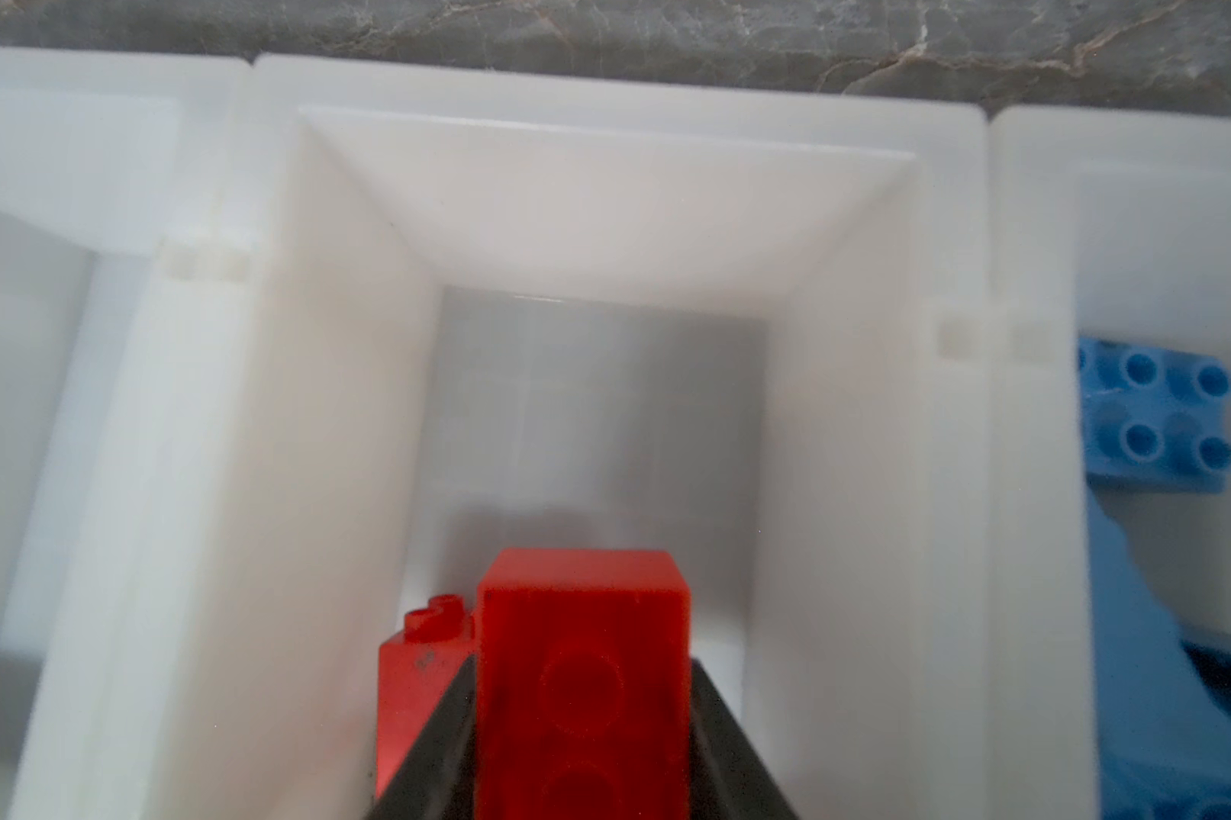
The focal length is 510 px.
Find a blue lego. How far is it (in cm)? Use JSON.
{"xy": [1152, 394], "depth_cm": 12.1}
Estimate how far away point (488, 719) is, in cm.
7.4
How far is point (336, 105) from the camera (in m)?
0.086
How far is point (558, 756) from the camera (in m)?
0.074
